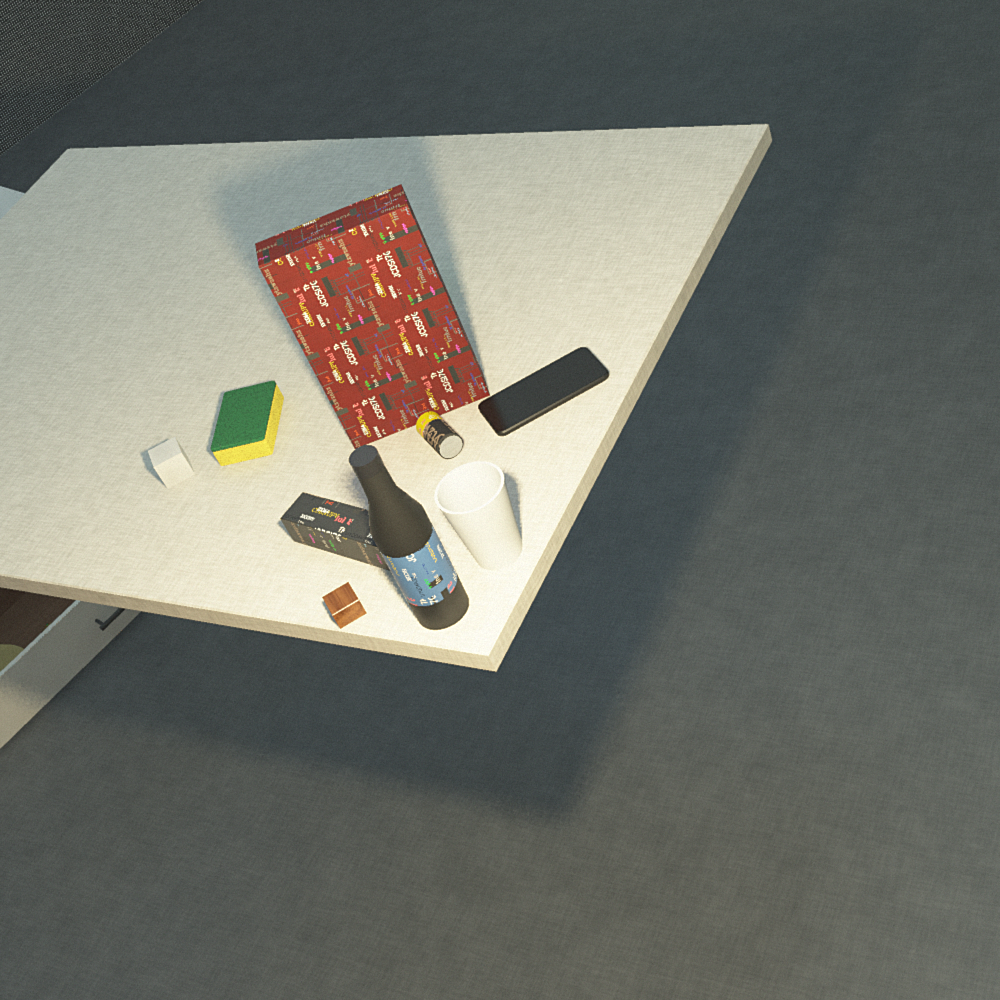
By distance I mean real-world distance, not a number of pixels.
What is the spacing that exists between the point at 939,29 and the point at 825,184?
0.629 m

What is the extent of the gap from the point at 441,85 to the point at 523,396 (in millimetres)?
2742

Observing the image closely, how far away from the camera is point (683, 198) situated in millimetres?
2040

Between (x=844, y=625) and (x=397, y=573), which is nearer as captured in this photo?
(x=397, y=573)

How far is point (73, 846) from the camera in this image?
276.3 centimetres

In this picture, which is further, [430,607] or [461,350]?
[461,350]

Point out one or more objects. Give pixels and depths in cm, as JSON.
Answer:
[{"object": "battery", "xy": [439, 435], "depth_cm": 180.0}, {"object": "cube", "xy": [171, 462], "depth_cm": 193.2}]

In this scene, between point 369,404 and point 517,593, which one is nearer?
point 517,593

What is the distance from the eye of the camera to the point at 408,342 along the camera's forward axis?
1802mm

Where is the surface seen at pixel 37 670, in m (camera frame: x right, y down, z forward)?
(-0.904, 0.333, 3.007)

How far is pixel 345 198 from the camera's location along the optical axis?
7.632ft

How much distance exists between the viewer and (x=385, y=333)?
1.787 metres

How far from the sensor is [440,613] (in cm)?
160.5

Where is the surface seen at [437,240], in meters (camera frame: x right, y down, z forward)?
(-0.088, -0.364, 2.161)

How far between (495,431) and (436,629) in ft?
0.969

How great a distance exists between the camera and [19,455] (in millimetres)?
2116

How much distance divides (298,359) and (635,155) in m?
0.552

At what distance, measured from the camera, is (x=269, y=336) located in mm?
2125
